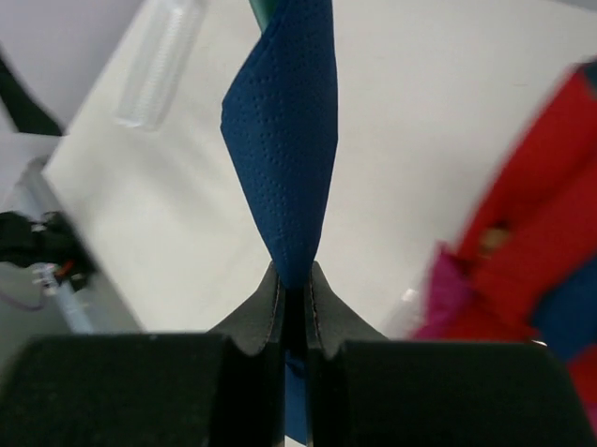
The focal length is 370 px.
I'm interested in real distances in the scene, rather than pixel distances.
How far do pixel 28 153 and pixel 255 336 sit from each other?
1058 mm

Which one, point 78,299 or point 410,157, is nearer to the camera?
point 410,157

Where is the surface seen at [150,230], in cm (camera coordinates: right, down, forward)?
(-26.3, 1.2, 65.1)

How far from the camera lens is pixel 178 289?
0.593m

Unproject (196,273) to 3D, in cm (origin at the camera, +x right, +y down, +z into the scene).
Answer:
(-16.2, 7.9, 58.2)

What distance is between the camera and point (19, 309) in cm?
80.0

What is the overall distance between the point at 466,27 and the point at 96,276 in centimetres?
73.3

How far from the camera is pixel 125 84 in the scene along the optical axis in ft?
2.351

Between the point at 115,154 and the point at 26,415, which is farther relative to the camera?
the point at 115,154

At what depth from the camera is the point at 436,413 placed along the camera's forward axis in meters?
0.030

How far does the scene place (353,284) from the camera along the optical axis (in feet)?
1.520

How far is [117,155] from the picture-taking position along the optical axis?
74.1 cm

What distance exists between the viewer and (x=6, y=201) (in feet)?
3.005

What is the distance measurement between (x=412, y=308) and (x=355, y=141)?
0.764 ft

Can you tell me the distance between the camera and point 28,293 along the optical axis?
0.795 meters

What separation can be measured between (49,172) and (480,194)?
0.913m

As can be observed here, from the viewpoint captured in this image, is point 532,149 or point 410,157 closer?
point 532,149
